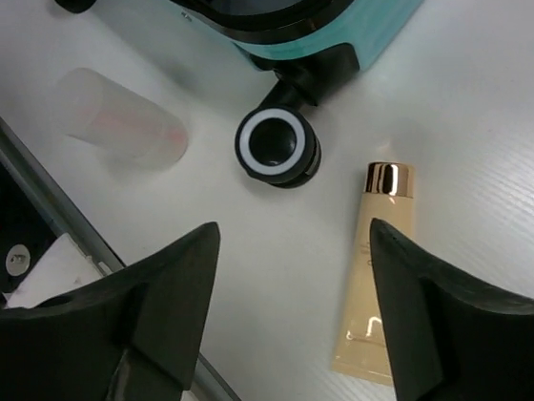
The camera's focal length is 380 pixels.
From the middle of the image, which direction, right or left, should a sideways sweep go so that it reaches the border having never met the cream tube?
left
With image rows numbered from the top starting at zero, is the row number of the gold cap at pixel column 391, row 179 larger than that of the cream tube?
no
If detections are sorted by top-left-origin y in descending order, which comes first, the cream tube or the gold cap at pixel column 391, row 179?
the cream tube
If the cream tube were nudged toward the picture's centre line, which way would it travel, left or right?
left
